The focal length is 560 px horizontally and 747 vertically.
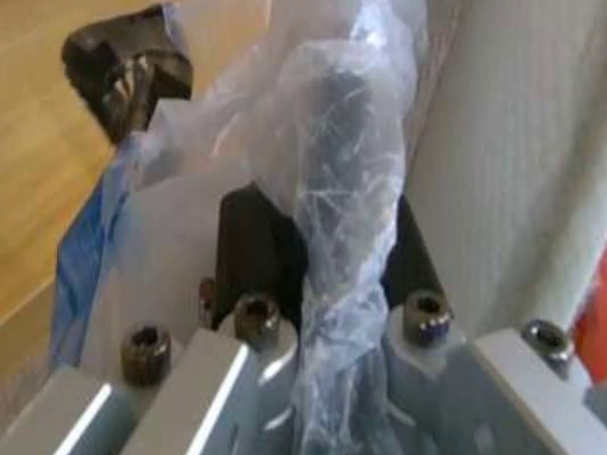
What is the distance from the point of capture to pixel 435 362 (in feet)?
0.328

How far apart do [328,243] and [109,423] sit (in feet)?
0.156

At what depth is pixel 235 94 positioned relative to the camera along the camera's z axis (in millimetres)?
143

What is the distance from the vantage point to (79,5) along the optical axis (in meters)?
0.393

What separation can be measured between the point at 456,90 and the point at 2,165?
0.926 feet

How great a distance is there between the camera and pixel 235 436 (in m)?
0.087

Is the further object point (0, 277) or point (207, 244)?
point (0, 277)

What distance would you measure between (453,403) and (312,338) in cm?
2.5

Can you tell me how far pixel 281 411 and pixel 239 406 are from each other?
1.4 centimetres

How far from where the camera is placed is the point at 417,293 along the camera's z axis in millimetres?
108

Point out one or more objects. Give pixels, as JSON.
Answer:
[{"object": "white slipper", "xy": [575, 56]}]

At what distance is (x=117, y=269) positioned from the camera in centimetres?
14.3

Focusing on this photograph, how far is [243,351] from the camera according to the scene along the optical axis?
0.089m

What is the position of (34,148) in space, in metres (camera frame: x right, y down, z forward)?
(-0.169, -0.037, 0.335)

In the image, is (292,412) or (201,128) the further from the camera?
(201,128)

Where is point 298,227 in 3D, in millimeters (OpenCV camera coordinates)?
(-1, 0, 114)

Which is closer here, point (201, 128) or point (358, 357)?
point (358, 357)

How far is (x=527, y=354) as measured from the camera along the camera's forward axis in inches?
3.44
